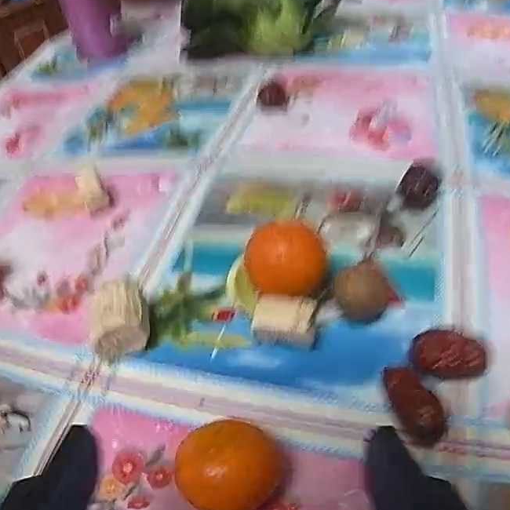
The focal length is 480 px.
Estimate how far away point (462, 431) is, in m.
0.151
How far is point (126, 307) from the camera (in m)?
0.187
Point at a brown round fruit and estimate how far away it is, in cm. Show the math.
Pixel: (360, 289)
Endpoints: (348, 266), (377, 317)
Apparent span = √((377 - 348)² + (317 - 266)²) = 59 px
True span ≈ 2.3 cm
Depth = focal length × true span / apparent span = 480 × 2.3 / 59 = 18.7 cm
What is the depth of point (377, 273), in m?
0.184
